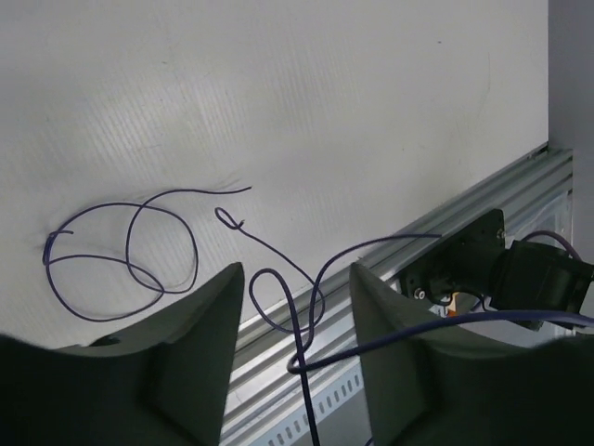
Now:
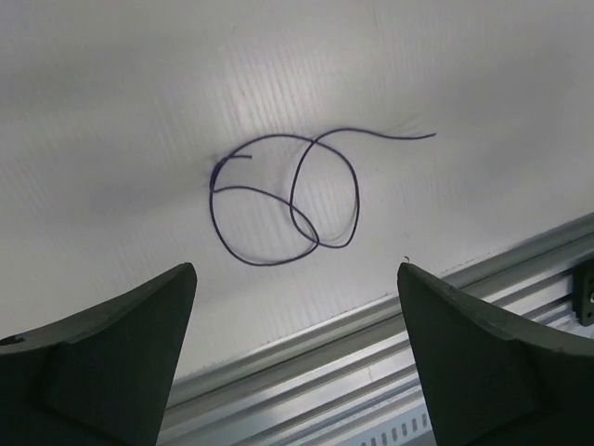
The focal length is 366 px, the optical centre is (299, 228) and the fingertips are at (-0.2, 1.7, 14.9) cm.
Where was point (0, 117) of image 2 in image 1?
out of view
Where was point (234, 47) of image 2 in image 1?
[50, 132]
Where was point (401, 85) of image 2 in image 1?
[217, 150]
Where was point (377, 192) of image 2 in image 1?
[212, 238]
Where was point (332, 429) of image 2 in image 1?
out of view
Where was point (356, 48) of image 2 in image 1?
[172, 124]
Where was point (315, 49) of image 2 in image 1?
[132, 127]
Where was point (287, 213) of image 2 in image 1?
[126, 271]
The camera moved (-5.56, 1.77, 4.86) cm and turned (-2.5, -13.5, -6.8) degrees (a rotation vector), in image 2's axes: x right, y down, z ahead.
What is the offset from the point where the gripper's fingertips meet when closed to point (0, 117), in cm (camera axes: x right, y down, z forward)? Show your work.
Same point in image 1: out of view, so can't triangulate
Depth ~ 18.7 cm
Right of the camera ~ -15.5 cm
Down from the camera ~ -5.8 cm
Offset = (right, down, depth) - fingertips = (-15.5, -5.8, 18.7) - (-0.2, 1.7, 14.9) = (-15.3, -7.5, 3.8) cm
Between the fingers? no
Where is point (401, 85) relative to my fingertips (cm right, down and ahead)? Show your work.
Same point in image 1: (217, 150)
Lens distortion: small
With the camera's turn undone = (217, 150) rotated by (2.5, 13.5, 6.8) degrees = (315, 131)
Disparity in x = 315 - 401 = -86 px
Pixels from centre = 315 - 299 = 16 px
Depth = (focal length * move right - pixels from centre * move ahead) / disparity = (366 * (-5.56) - 16 * 4.86) / (-86) = (-2034.96 - 77.76) / (-86) = -2112.72 / (-86) = 24.6 cm
Right of the camera = (x - centre x) * depth / focal length = (401 - 299) * 24.6 / 366 = 6.9 cm
Down from the camera = (y - centre y) * depth / focal length = (85 - 228) * 24.6 / 366 = -9.6 cm
Offset = (right, down, depth) - fingertips = (6.9, -9.6, 24.6) - (-0.2, 1.7, 14.9) = (7.1, -11.3, 9.7) cm
Between the fingers? no
